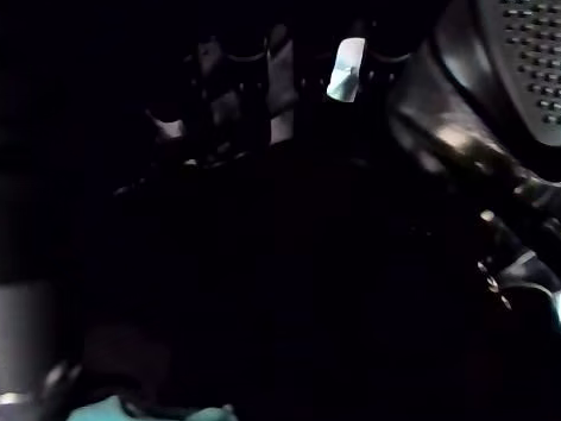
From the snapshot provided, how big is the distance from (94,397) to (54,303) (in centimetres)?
2.6

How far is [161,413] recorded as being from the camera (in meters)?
0.080

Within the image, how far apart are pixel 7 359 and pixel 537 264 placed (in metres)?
0.203

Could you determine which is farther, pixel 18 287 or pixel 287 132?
pixel 287 132

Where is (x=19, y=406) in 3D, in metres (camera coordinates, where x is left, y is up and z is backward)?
(0.048, -0.036, -0.071)

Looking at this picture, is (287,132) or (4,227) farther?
(287,132)

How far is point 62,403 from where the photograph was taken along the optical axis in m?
0.076

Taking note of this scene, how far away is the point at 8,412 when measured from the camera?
0.231 feet

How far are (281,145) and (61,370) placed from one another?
0.130m

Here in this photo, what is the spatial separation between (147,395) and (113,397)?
11 millimetres

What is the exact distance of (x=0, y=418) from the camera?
0.071 metres

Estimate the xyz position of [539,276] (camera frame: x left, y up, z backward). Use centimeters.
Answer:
(-12.5, -3.2, -17.1)

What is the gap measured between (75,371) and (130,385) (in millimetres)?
16

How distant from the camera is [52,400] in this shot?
7.4cm

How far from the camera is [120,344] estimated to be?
95 millimetres

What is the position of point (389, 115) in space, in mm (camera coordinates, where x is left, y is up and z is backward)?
(-63, 55, -213)

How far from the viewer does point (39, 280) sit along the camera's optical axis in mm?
67

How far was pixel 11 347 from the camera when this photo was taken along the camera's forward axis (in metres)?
0.068

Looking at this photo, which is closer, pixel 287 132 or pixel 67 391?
pixel 67 391

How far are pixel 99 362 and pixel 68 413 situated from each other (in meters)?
0.013

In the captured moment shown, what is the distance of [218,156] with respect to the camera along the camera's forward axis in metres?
0.164
